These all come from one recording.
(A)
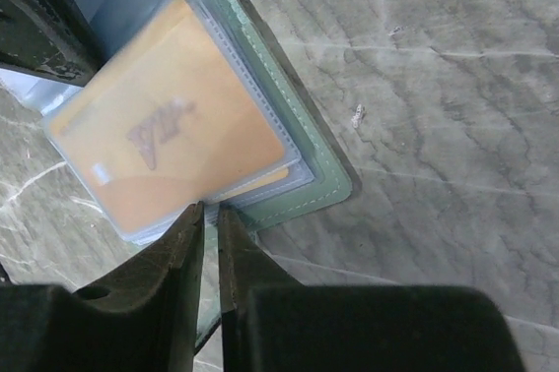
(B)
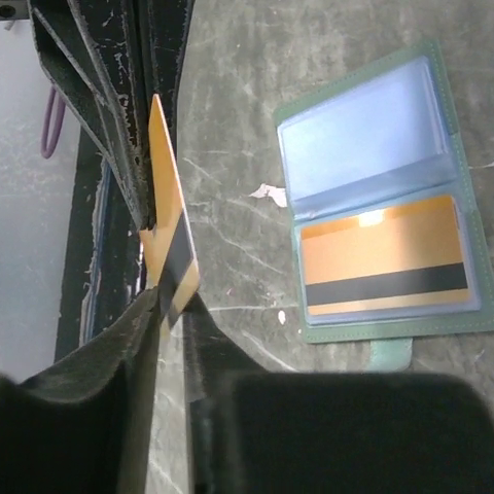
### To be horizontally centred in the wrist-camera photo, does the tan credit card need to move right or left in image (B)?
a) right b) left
b) left

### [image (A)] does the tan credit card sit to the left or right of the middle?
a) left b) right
a) left

